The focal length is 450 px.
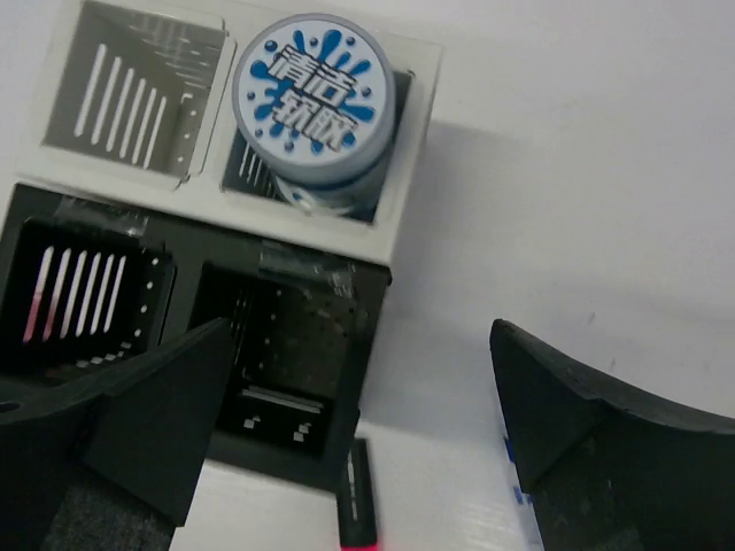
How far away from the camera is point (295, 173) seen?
18.2 cm

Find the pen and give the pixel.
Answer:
(525,519)

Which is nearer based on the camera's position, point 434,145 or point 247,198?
point 247,198

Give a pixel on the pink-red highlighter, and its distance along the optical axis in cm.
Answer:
(358, 509), 31.5 cm

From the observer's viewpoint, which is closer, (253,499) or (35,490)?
(35,490)

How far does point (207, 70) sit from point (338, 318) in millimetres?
175

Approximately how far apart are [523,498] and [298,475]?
7.85 inches

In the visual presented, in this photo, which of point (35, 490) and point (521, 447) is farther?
point (521, 447)

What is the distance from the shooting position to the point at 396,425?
33.0cm

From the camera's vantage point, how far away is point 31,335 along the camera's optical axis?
0.23m

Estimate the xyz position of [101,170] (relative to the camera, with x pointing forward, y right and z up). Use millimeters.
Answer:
(213, -132, 49)

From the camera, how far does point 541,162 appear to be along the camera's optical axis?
0.33 metres

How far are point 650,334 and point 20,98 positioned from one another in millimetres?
516

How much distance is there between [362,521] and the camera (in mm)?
315

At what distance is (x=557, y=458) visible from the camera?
0.09 metres

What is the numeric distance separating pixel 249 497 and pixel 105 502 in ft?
0.94

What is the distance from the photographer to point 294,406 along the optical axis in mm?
297

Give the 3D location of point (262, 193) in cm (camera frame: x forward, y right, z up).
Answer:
(22.3, -5.7, 3.9)

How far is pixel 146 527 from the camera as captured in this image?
9.6 centimetres
